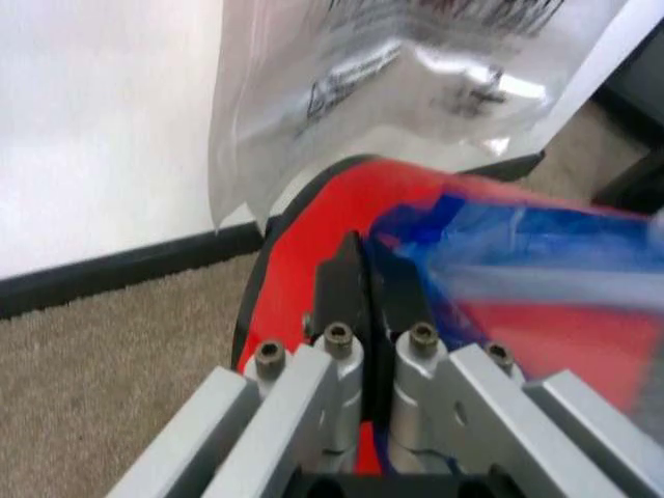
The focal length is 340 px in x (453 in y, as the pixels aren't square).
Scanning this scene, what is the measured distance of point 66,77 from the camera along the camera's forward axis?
21.4 cm

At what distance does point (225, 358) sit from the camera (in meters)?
0.405

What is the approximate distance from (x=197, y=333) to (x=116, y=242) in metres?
0.117

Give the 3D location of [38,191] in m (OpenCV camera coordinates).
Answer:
(-0.231, -0.035, 0.264)

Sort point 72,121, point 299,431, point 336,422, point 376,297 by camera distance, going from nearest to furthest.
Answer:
1. point 299,431
2. point 336,422
3. point 376,297
4. point 72,121

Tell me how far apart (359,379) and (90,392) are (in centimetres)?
37.7

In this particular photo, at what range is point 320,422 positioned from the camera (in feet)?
0.249

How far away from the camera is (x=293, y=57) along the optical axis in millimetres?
191

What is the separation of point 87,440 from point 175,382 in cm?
8.8

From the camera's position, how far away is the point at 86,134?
0.247 meters

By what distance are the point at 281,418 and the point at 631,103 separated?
1151mm

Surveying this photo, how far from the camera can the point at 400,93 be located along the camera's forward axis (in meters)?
0.308

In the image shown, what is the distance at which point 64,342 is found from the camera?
35.6cm

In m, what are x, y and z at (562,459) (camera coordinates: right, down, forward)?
(0.039, 0.026, 0.056)

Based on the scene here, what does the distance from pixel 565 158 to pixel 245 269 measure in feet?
2.555

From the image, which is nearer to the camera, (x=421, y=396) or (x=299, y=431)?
(x=299, y=431)

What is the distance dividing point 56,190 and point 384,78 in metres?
0.279

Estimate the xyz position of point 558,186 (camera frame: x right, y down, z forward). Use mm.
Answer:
(512, -108, 747)

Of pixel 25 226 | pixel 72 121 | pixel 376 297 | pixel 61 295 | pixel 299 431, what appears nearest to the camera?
pixel 299 431

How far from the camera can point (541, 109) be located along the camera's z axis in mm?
329

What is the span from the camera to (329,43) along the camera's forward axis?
0.219 metres

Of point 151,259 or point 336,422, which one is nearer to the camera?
point 336,422
